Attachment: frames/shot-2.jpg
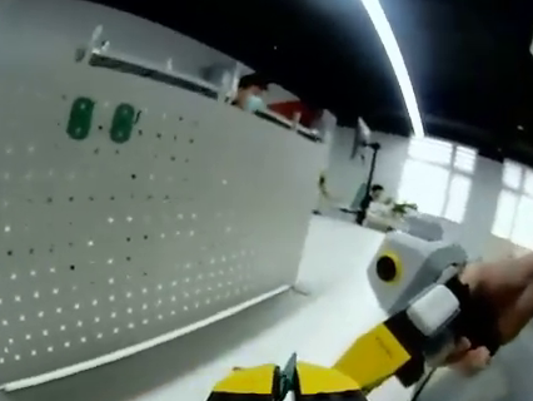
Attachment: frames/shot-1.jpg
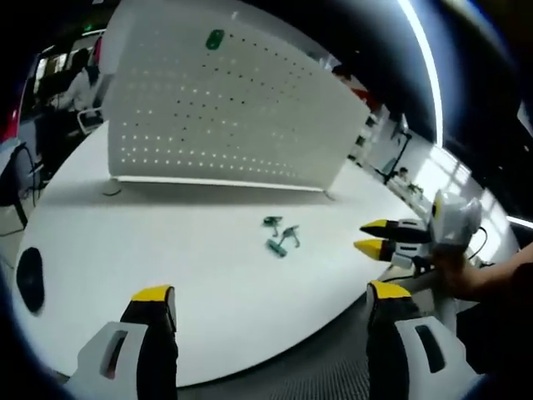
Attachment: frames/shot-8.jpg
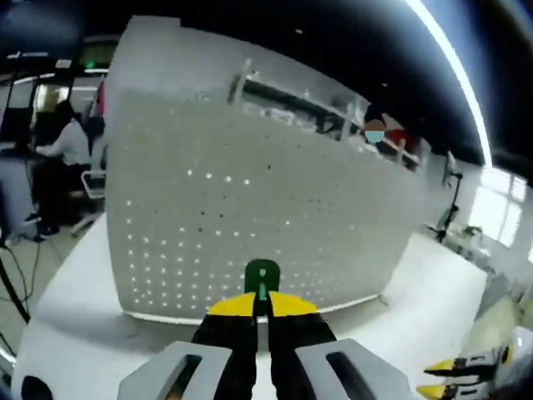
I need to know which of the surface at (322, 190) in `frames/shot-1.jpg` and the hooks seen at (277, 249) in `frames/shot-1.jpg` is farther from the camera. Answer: surface at (322, 190) in `frames/shot-1.jpg`
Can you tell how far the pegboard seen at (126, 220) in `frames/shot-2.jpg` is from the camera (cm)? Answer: 29.1
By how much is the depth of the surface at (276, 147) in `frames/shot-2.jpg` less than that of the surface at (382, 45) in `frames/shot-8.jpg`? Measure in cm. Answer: 119.3
